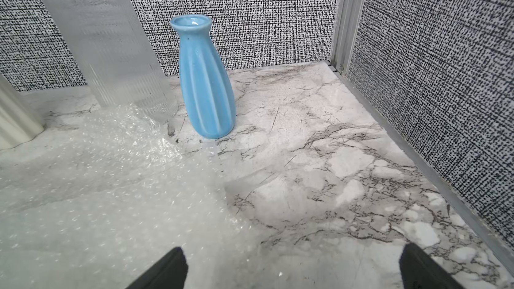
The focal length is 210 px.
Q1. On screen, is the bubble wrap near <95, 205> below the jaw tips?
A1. no

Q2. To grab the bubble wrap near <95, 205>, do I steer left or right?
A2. left

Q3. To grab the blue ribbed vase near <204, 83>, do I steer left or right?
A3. left

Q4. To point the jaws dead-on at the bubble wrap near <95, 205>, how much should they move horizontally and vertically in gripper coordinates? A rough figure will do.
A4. 19 cm to the left; 6 cm down

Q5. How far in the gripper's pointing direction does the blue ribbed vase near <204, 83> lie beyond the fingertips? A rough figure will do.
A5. 16 cm

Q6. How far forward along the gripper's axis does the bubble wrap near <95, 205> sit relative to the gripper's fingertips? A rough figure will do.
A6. 10 cm

